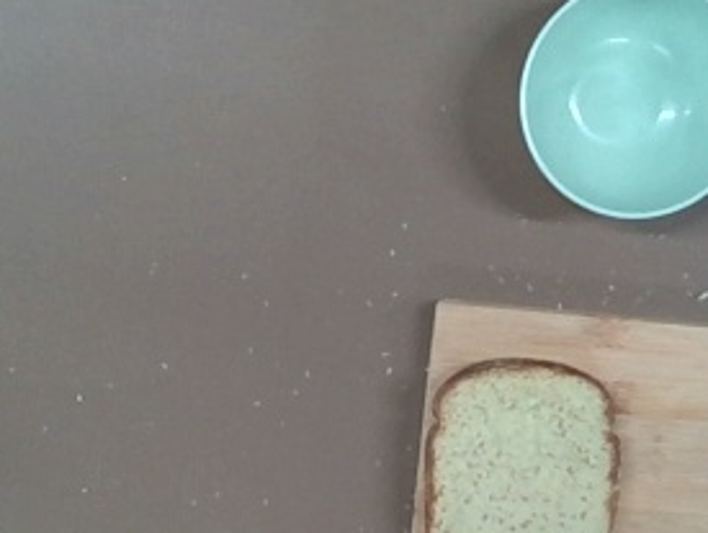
- How far does the camera sit from pixel <644, 400>? In centimetres, please.
- about 55.9 centimetres
- How far does the camera sit from pixel <271, 305>? In centimetres, please.
- about 57.8 centimetres
- How far does the camera sit from pixel <47, 122>? In centimetres, please.
- about 57.1 centimetres
- How far does the camera sit from pixel <330, 482>? In centimetres, please.
- about 58.8 centimetres
- How far does the camera sit from pixel <338, 83>? In centimetres, please.
- about 56.2 centimetres
- How far does the camera sit from pixel <410, 160>? In centimetres, please.
- about 56.5 centimetres
- how far away is pixel <1, 531> from the camera in this shot
In centimetres, please.
- about 60.2 centimetres
- Quick check: how far is pixel <644, 400> from pixel <410, 160>? In centimetres, please.
- about 19.0 centimetres
